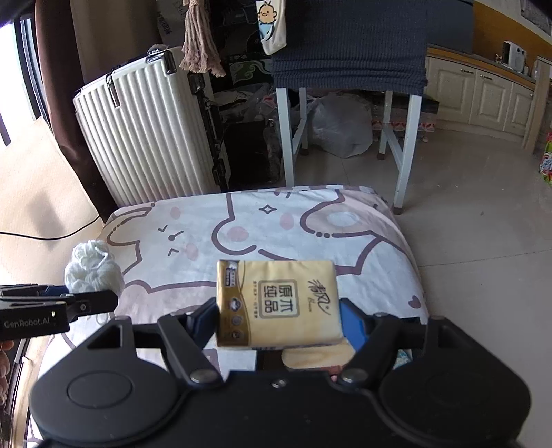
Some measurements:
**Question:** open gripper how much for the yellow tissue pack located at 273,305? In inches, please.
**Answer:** The yellow tissue pack located at 273,305: about 2.5 in.

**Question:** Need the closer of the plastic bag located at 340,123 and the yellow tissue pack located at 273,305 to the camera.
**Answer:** The yellow tissue pack is in front.

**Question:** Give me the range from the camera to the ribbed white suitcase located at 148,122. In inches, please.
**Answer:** Roughly 19.9 in.

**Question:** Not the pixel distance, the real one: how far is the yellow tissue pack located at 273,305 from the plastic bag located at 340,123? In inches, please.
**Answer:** Best guess: 39.0 in.

